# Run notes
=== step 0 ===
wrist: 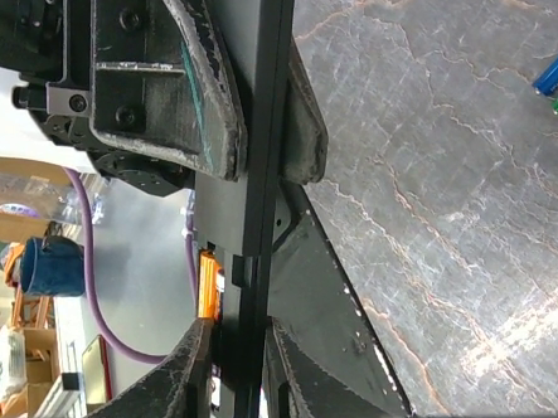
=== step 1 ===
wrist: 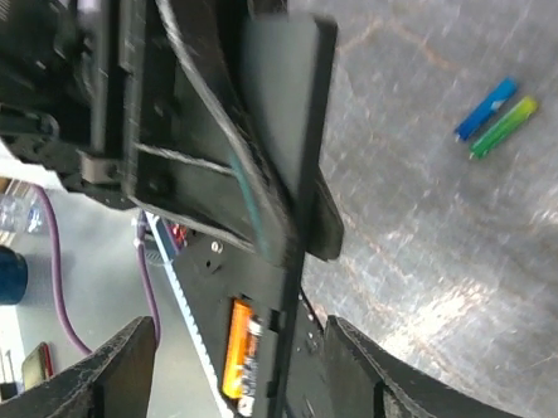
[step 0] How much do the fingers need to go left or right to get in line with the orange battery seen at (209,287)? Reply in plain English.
The horizontal offset in the image from the tool tip to the orange battery seen at (209,287) is 0.8 centimetres to the left.
